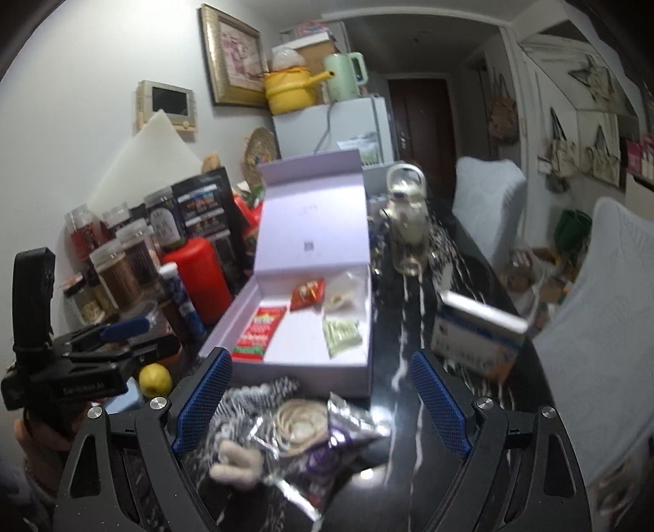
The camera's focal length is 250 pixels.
1. The crinkled foil bag at x=348, y=434 is less than 89 mm from camera, true? Format: JSON
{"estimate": false}
2. Which lies at the greater depth: the cloth at x=245, y=405 or the lemon at x=155, y=379? Format: JSON
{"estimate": "lemon"}
3. Work out how far the lemon at x=155, y=379 is from the cloth at x=245, y=405. [millimeters] Format: JSON
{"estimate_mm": 165}
4. Need depth of point x=339, y=150 from the camera. [millimeters] Format: JSON
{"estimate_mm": 471}
5. How far off is point x=298, y=200 from whoever took this picture (millimeters)? Format: JSON
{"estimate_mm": 512}
